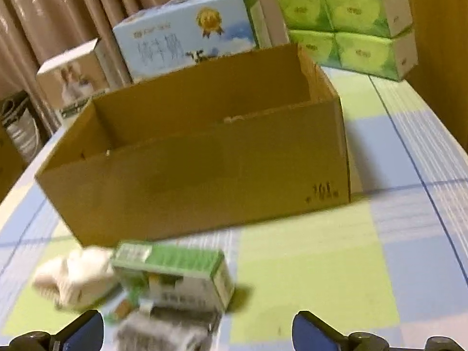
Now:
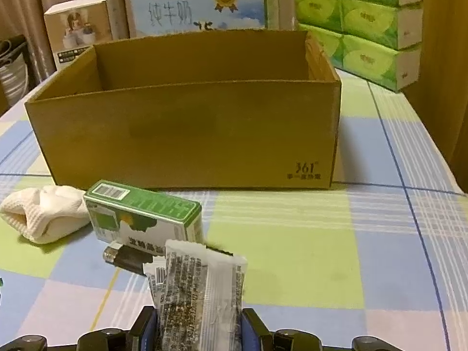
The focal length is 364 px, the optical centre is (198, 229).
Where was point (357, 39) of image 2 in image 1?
[349, 35]
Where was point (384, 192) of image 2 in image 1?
[404, 194]
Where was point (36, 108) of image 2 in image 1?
[45, 178]
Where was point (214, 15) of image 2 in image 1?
[203, 42]
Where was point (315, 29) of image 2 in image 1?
[306, 33]
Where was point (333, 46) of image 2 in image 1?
[327, 47]
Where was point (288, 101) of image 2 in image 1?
[291, 128]
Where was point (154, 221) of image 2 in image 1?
[181, 277]
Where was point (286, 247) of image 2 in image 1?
[315, 275]
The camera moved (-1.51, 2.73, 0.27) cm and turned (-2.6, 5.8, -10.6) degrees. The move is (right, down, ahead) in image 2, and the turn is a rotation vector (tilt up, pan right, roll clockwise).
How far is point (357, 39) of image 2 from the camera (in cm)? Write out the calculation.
Same point in image 1: (349, 35)
Lens distortion: too large to triangulate
Depth ≈ 56.3 cm
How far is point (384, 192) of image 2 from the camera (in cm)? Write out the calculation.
Same point in image 1: (404, 194)
Lens distortion: too large to triangulate
Depth ≈ 37.4 cm
